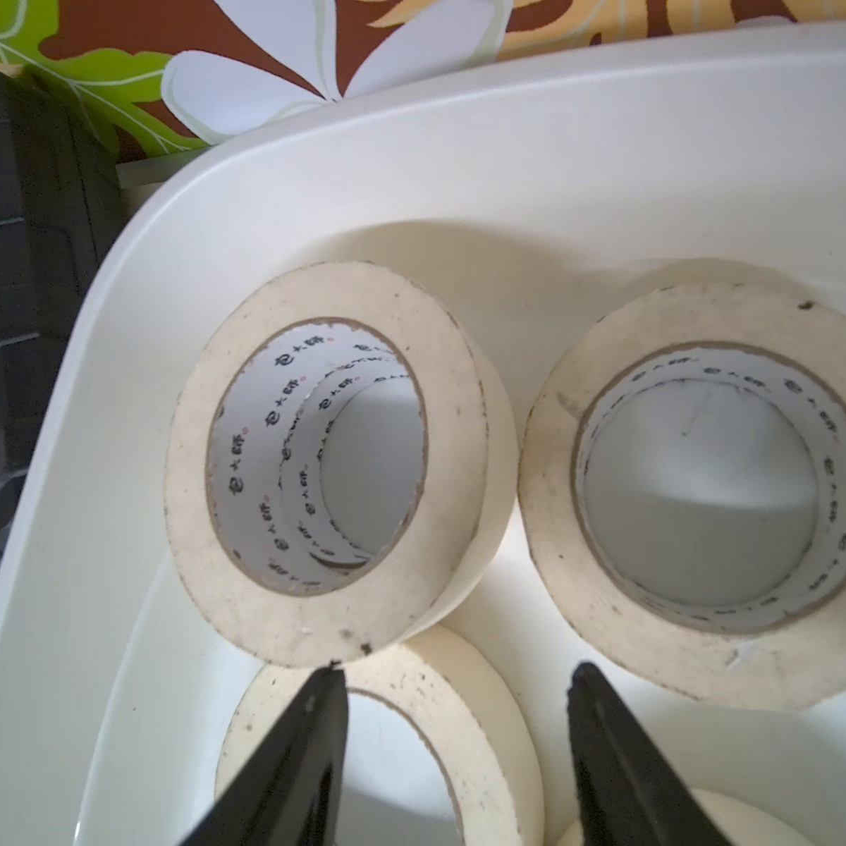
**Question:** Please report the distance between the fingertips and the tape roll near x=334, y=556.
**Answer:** about 4.0 inches

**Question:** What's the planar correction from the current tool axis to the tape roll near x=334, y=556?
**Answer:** 1.8 inches left, 1.6 inches down

